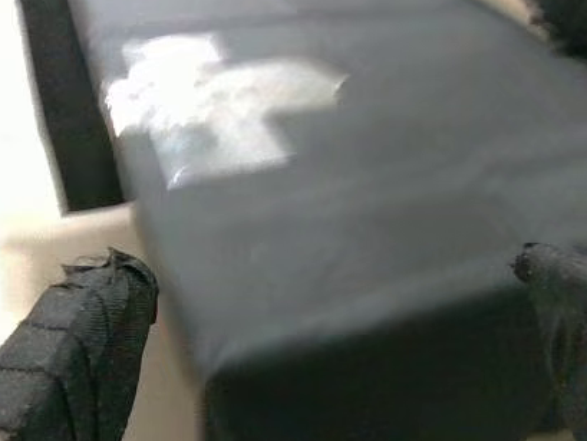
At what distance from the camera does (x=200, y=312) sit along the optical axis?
0.636 ft

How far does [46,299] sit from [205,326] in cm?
11.2

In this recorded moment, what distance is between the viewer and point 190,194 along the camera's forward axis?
245 millimetres

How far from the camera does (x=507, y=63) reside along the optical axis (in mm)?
350

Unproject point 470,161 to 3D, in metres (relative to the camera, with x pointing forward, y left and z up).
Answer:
(0.259, -0.079, 0.026)

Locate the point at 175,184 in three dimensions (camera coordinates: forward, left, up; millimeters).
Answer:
(250, 51, 15)

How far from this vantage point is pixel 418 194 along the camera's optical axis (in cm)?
23.8

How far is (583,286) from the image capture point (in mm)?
84

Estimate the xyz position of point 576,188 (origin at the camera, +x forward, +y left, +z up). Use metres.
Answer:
(0.248, -0.122, 0.013)

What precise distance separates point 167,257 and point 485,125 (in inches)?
6.71

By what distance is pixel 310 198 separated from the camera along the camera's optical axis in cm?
24.0

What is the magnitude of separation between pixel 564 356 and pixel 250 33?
1.053 feet

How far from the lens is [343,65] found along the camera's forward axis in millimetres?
334

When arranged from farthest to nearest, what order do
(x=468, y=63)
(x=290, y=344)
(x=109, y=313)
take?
(x=468, y=63) > (x=290, y=344) > (x=109, y=313)

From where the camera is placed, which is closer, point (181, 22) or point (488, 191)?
point (488, 191)

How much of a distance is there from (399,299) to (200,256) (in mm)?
74

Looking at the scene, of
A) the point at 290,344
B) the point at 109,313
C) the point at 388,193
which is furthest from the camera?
the point at 388,193

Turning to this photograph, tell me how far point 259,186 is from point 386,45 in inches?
6.53

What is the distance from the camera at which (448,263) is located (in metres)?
0.21

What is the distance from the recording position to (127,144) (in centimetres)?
27.1

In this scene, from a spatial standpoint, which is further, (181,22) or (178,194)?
(181,22)

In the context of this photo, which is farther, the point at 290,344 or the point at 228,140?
the point at 228,140
